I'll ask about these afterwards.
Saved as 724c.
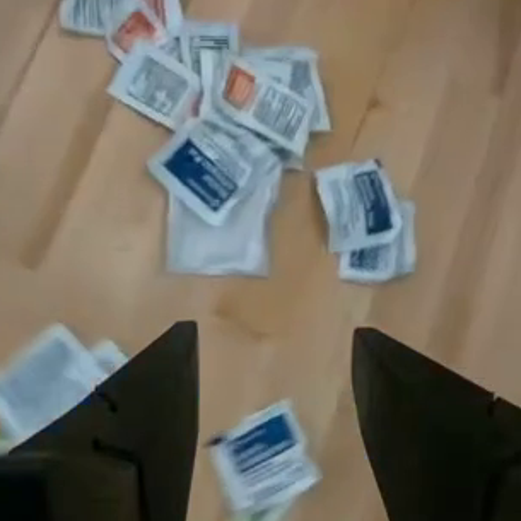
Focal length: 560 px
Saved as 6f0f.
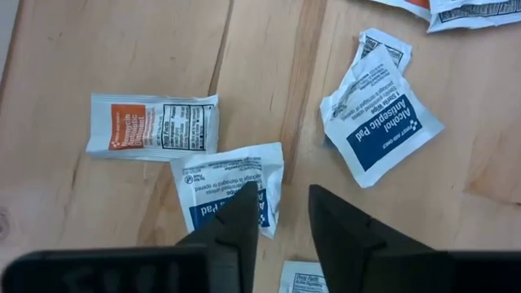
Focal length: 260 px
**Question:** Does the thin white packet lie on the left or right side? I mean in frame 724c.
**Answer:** left

